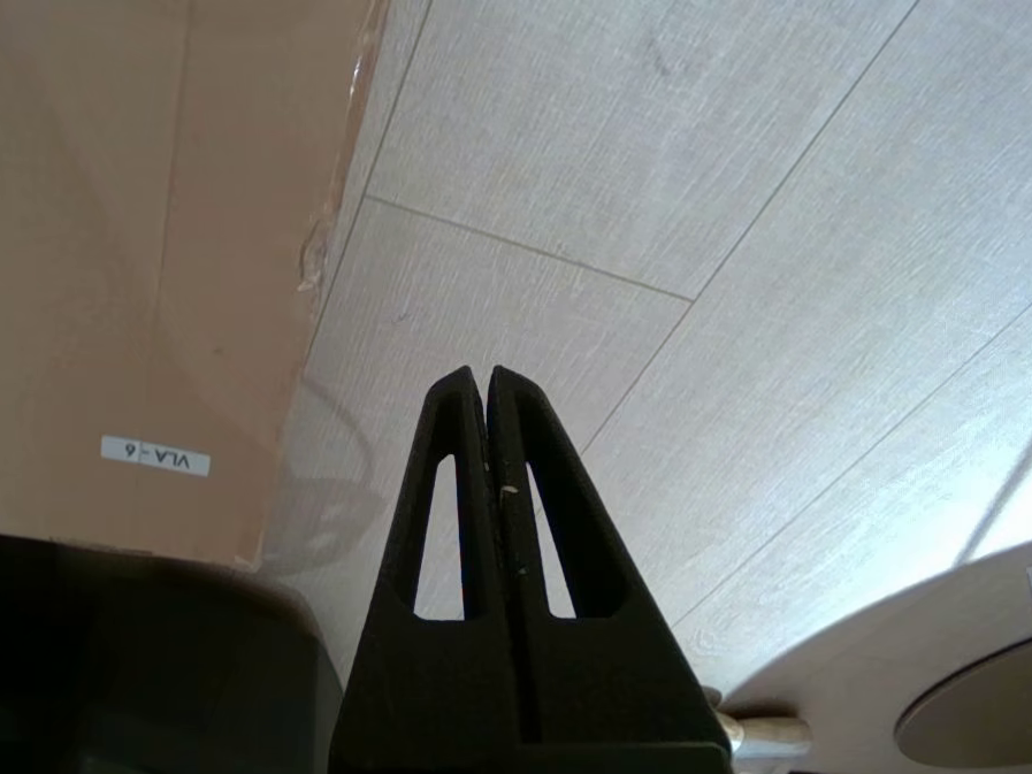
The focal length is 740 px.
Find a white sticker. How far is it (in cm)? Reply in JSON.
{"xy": [124, 450], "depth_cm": 28.0}
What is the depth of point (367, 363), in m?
0.459
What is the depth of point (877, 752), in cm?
94.4
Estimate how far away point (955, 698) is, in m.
0.835
